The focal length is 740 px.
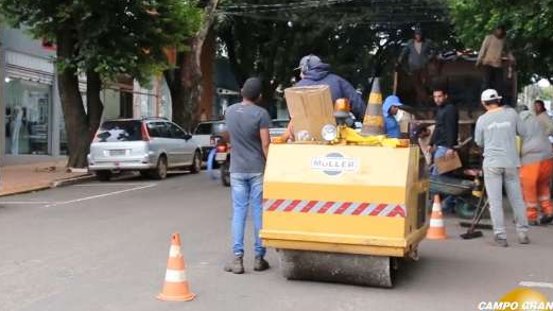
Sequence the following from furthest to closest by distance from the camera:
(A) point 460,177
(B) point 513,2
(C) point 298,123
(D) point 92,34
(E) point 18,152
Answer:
1. (E) point 18,152
2. (D) point 92,34
3. (B) point 513,2
4. (A) point 460,177
5. (C) point 298,123

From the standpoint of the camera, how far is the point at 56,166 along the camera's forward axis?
2287 cm

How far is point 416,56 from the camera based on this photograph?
519 inches

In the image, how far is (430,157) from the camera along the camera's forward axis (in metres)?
11.5

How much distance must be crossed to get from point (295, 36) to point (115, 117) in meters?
9.48

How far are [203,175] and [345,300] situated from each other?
14.9 metres

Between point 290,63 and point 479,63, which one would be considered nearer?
point 479,63

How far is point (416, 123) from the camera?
1238 cm

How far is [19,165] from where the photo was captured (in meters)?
23.4

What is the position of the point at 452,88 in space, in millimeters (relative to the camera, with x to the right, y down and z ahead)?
(3254, -1234, 13762)

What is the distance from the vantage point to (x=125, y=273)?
7.31m

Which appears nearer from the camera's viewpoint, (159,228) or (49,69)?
(159,228)

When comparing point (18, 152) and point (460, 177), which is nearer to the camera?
point (460, 177)

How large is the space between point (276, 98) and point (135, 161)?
22.9 m

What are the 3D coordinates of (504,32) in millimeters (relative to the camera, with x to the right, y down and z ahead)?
(3883, -2095, 12729)

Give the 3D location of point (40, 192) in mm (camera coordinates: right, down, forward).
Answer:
(-5285, 832, 16348)

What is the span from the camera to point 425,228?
294 inches

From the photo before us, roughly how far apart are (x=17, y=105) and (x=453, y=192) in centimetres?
1731

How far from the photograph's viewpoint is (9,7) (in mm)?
18188

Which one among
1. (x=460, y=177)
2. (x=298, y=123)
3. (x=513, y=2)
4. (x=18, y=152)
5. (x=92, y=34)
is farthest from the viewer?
(x=18, y=152)

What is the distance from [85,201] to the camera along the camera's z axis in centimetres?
1416

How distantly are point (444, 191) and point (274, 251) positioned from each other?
3.30m

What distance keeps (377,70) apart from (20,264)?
32.2 m
